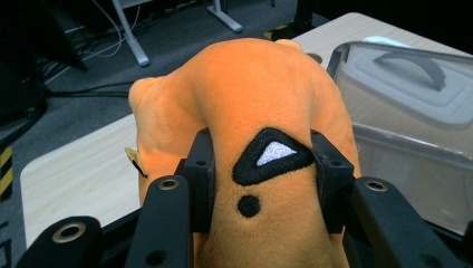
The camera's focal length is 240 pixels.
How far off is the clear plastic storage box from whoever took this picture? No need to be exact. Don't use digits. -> Sixteen inches
